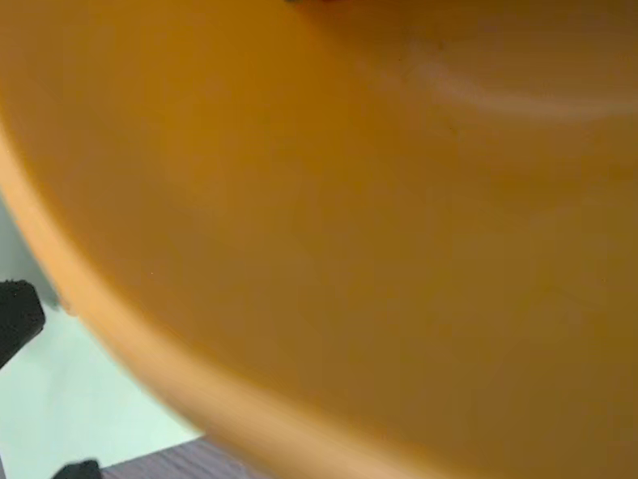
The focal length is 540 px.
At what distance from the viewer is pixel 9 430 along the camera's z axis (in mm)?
251

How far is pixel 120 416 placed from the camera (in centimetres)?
18.2

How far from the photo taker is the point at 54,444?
8.72 inches

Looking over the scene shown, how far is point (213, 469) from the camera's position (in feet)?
0.505
